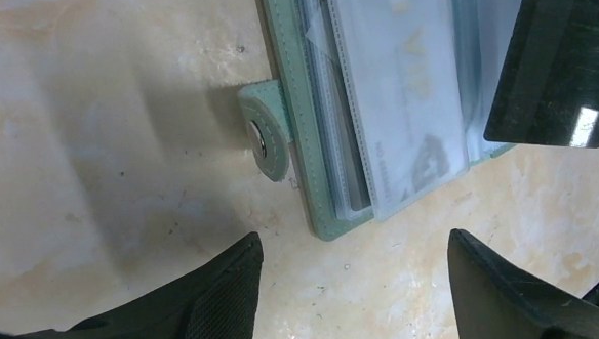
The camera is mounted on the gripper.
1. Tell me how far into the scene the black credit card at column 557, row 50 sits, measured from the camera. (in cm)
15.9cm
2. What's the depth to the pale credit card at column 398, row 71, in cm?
15.9cm
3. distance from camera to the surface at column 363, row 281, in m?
0.191m
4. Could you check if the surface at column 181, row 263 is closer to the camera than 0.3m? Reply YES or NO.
YES
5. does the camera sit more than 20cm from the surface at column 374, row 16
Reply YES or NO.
NO
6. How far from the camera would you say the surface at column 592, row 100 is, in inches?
6.5in
